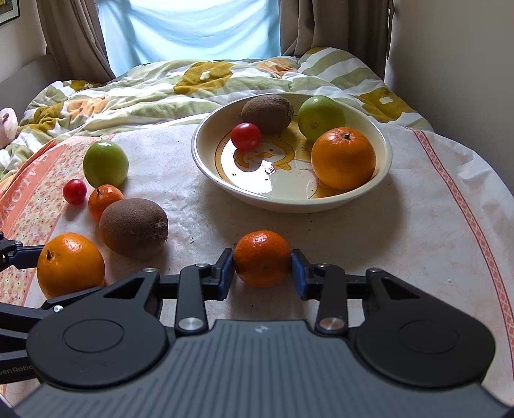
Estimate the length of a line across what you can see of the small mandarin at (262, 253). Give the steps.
True span ~ 3.3 cm
Edge pixels: (262, 230), (262, 287)
Span in pixels = 287 - 230 = 57 px
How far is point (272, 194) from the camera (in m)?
0.21
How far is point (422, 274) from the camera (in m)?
0.15
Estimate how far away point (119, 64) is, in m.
1.24
